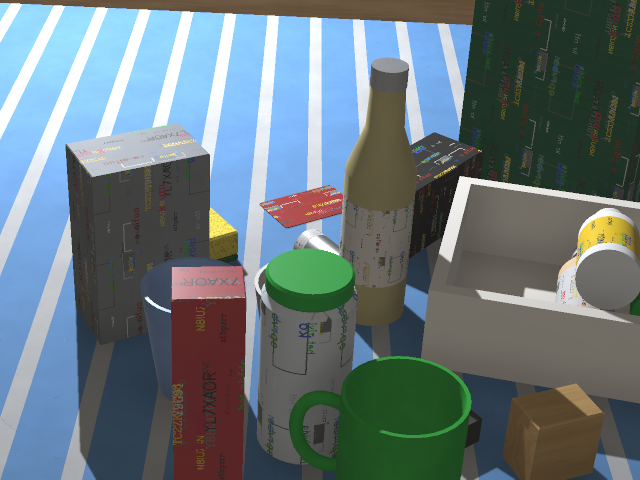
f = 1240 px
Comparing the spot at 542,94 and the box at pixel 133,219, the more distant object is the spot at 542,94.
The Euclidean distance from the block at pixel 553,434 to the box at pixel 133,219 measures 37 cm.
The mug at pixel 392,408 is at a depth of 90 cm.
